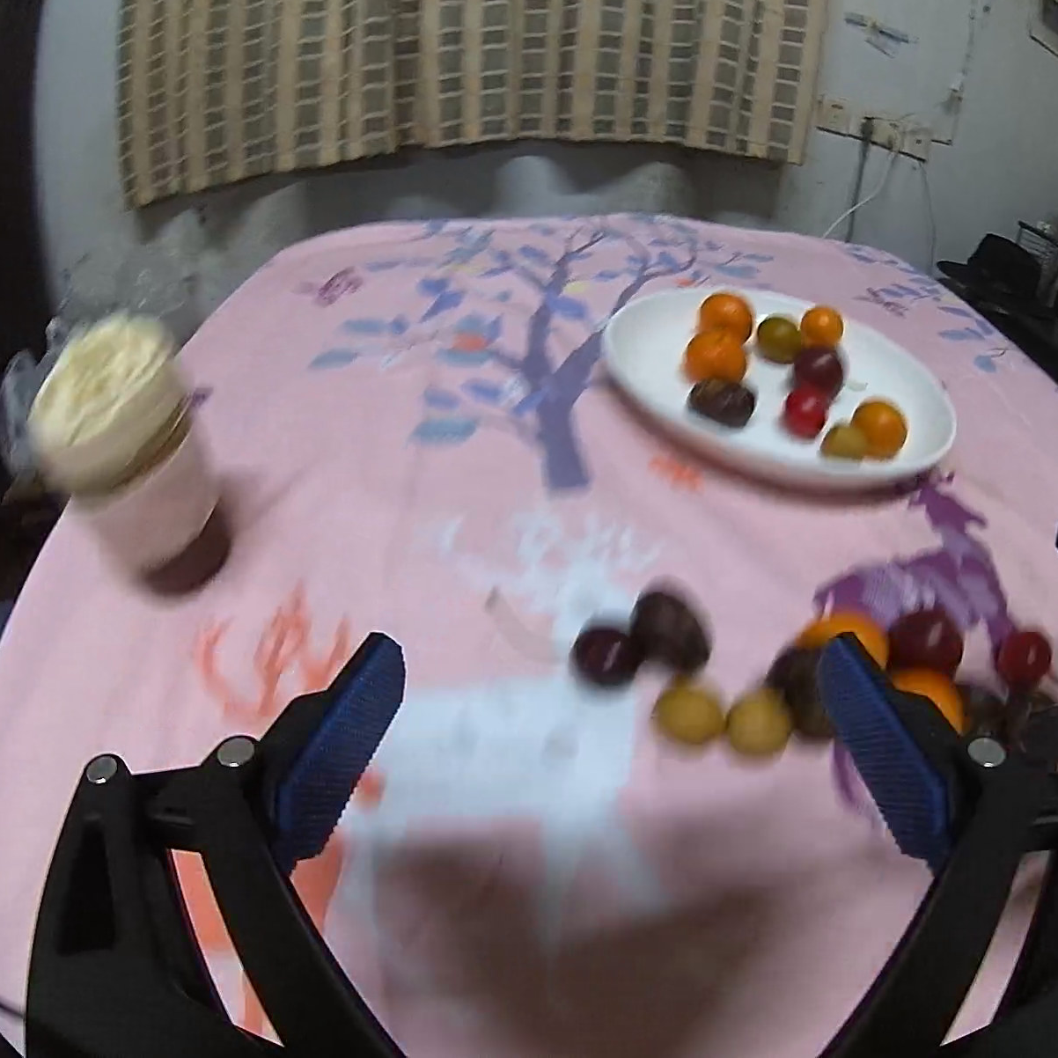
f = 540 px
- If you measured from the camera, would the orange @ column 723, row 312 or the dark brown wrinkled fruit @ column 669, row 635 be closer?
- The dark brown wrinkled fruit, by the look of it.
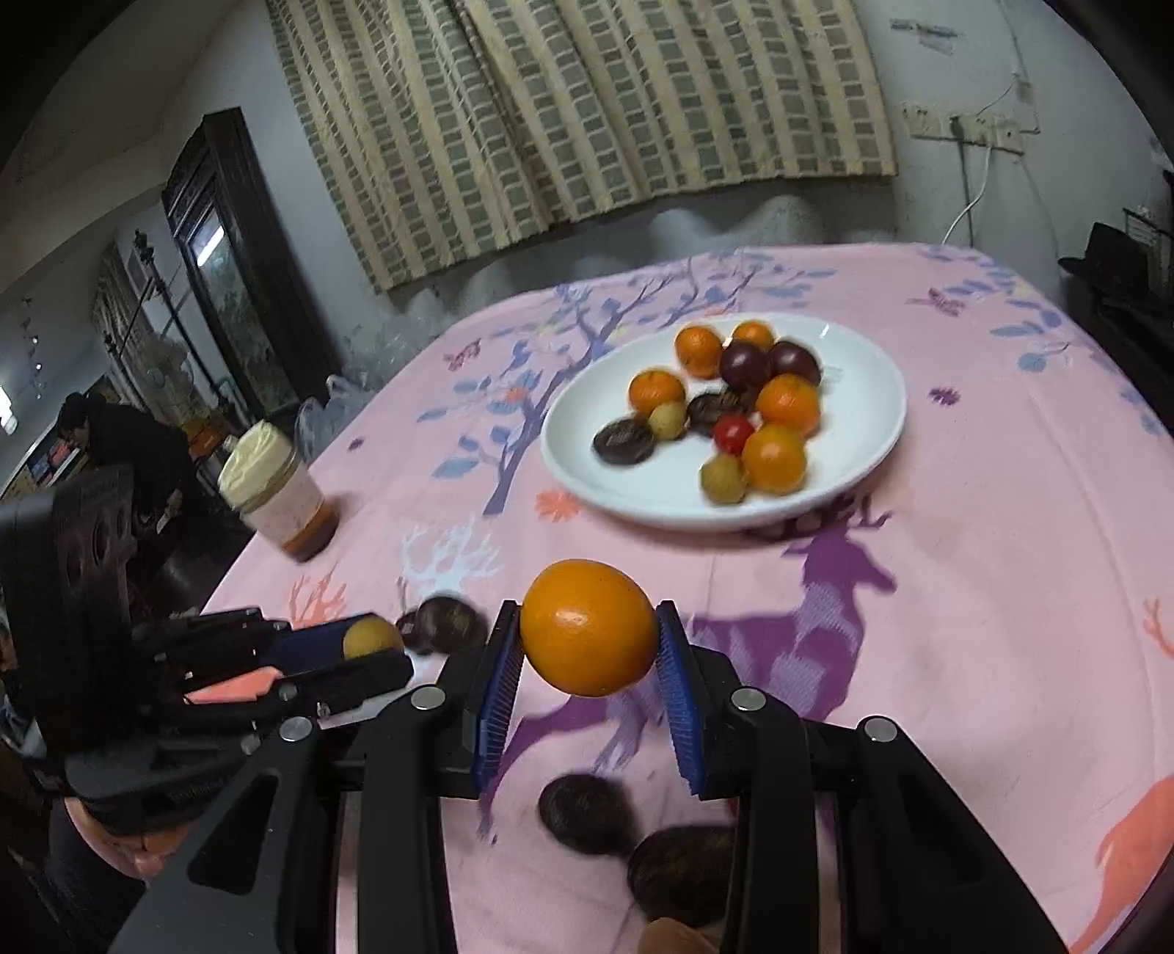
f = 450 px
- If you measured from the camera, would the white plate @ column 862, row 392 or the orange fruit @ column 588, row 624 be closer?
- The orange fruit, by the look of it.
